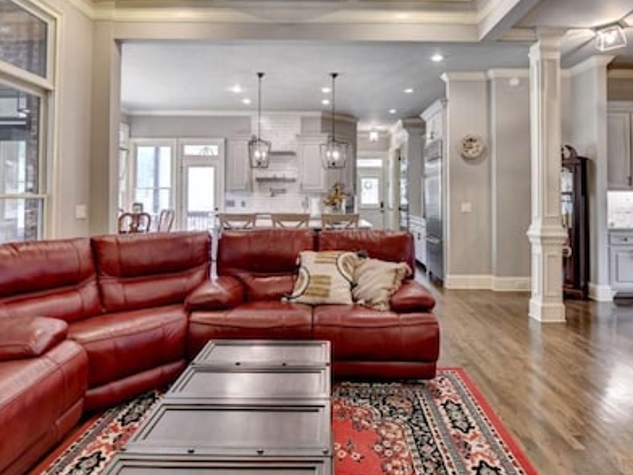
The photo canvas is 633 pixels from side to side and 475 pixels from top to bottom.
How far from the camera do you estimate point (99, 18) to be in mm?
4608

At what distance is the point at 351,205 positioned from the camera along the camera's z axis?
9142mm

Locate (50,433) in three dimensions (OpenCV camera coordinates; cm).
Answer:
(-121, 88, 234)

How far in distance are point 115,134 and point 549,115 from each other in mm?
4363

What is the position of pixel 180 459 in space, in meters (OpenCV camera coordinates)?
(-0.40, 0.65, 1.50)

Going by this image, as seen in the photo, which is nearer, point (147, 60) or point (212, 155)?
point (147, 60)

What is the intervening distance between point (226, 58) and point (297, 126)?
320 cm

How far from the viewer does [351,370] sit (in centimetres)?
312

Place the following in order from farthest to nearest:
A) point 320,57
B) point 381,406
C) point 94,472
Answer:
point 320,57
point 381,406
point 94,472

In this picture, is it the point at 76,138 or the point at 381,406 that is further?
the point at 76,138

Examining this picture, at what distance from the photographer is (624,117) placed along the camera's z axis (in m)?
5.53

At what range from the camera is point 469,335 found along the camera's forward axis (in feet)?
13.9

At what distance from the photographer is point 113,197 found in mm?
4867

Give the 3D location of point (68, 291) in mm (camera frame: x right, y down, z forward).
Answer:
(-1569, 330, 3168)

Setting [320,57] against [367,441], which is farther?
[320,57]

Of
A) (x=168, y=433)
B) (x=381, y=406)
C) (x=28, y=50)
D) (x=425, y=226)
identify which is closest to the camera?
(x=168, y=433)

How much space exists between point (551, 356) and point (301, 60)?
4.30 m

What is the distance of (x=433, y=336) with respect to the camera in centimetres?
306

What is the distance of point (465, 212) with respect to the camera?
637 cm

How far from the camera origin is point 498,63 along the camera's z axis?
222 inches

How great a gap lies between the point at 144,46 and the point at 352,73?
2.62 metres

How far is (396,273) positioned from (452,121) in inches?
140

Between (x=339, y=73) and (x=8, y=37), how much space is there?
3.81 meters
